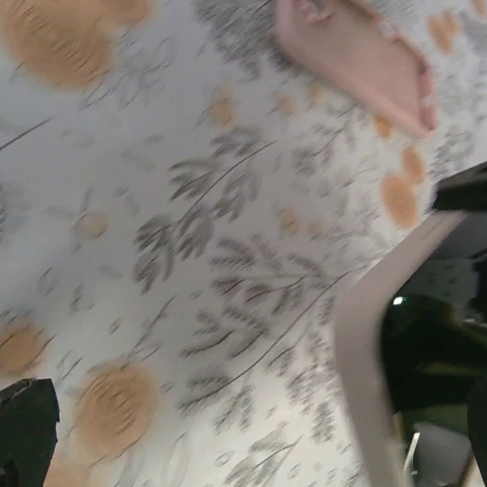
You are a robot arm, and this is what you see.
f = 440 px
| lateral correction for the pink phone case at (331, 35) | Right. |
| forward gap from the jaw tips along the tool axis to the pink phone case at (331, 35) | 25 cm. |
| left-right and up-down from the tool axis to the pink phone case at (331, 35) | Right: 5 cm, then up: 7 cm. |
